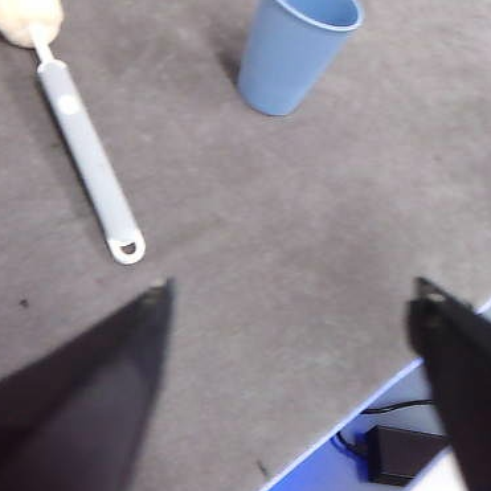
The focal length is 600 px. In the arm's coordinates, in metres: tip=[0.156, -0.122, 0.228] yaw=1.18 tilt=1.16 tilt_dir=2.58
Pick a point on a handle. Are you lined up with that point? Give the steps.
Handle: at (122, 236)
Spot straight below the gripper: below the image
Offset right in the image ≈ -0.033 m
Offset up in the image ≈ 0.170 m
Image right, in the arm's axes = (cos(yaw), sin(yaw)) = (cos(1.18), sin(1.18)) = (0.381, 0.925)
Image up, in the arm's axes = (-sin(yaw), cos(yaw)) = (-0.925, 0.381)
Move = offset right · image right + offset up · image up = -0.033 · (0.381, 0.925) + 0.170 · (-0.925, 0.381) = (-0.170, 0.034) m
Target = tip + move = (0.156, -0.122) + (-0.170, 0.034) = (-0.014, -0.088) m
Distance to move = √((-0.170)² + 0.034²) = 0.173 m
Lined up (within 0.02 m)? 0.173 ≥ 0.02, so no
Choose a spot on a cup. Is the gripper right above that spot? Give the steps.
Cup: at (290, 52)
Spot straight below the gripper: below the image
Offset right in the image ≈ 0.054 m
Offset up in the image ≈ 0.335 m
Image right, in the arm's axes = (cos(yaw), sin(yaw)) = (cos(1.18), sin(1.18)) = (0.381, 0.925)
Image up, in the arm's axes = (-sin(yaw), cos(yaw)) = (-0.925, 0.381)
Move = offset right · image right + offset up · image up = 0.054 · (0.381, 0.925) + 0.335 · (-0.925, 0.381) = (-0.289, 0.178) m
Target = tip + move = (0.156, -0.122) + (-0.289, 0.178) = (-0.133, 0.056) m
Distance to move = √((-0.289)² + 0.178²) = 0.339 m
Lined up (within 0.02 m)? 0.339 ≥ 0.02, so no
